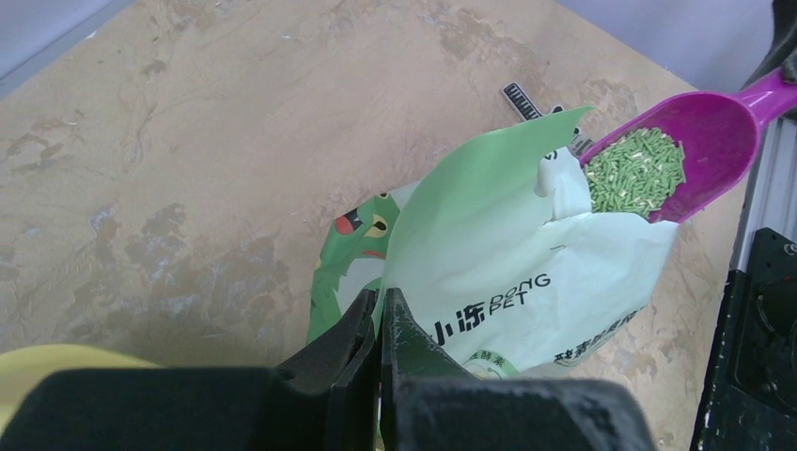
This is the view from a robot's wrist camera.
How far should the hand move laterally to line up with the bag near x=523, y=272? 6.1 centimeters right.
How much left-right adjustment before the fingers are lined up with the handle? 20.2 centimeters right.
Is the purple scoop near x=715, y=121 still farther away than 8.5 centimeters along the line the tool tip is pointing? Answer yes or no. Yes.
how far do the fingers have to go forward to get to the handle ~11.4 centimeters.
Align with the purple scoop: left or right? Right.
